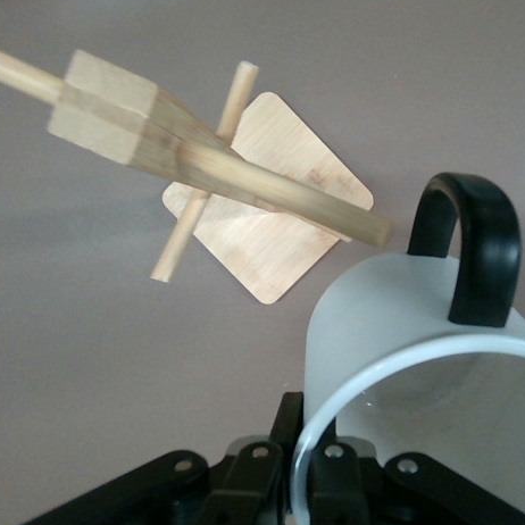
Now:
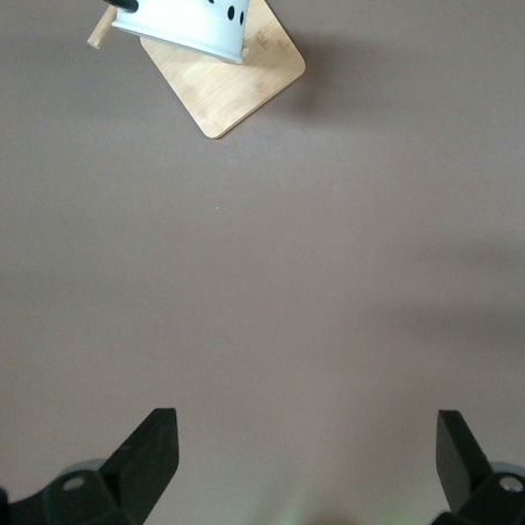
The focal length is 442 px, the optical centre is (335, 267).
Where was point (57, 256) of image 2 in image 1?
[79, 482]
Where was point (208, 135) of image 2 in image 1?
[264, 301]
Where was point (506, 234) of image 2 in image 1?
out of view
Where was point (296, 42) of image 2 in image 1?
[358, 176]
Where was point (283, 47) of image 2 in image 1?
[345, 183]
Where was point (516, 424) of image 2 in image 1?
out of view
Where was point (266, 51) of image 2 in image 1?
[324, 191]
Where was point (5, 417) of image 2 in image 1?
out of view
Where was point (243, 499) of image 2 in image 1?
out of view
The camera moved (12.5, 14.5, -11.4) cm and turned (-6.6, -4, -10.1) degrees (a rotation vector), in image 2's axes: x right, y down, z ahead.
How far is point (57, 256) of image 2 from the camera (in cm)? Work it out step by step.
Match in image 1: (79, 482)
Lens distortion: small
With the camera's turn undone = (79, 482) rotated by (6.6, 4, 10.1) degrees = (101, 375)
Shift in y = 375 - 256 = 119 px
Pixels from centre = 375 - 267 = 108 px
Depth = (focal length * move down - pixels from centre * move ahead) / shift = (442 * 14.5 - 108 * (-11.4)) / 119 = (6409 - (-1231.2)) / 119 = 7640.2 / 119 = 64.2 cm
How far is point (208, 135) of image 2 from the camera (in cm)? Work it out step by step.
Match in image 1: (264, 301)
Lens distortion: small
With the camera's turn undone = (264, 301) rotated by (6.6, 4, 10.1) degrees = (295, 240)
Shift in y = 240 - 135 = 105 px
Pixels from centre = 240 - 267 = -27 px
Depth = (focal length * move down - pixels from centre * move ahead) / shift = (442 * 14.5 - (-27) * (-11.4)) / 105 = (6409 - 307.8) / 105 = 6101.2 / 105 = 58.1 cm
